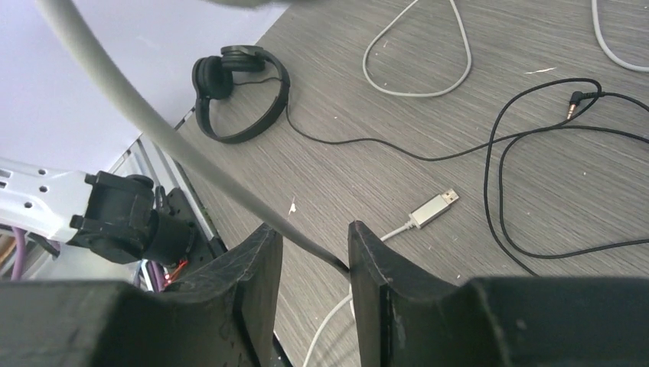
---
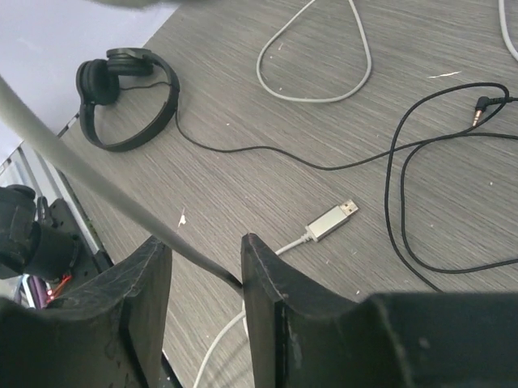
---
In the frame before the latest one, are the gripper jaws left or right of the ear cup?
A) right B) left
A
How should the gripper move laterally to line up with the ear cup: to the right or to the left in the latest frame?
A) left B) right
A
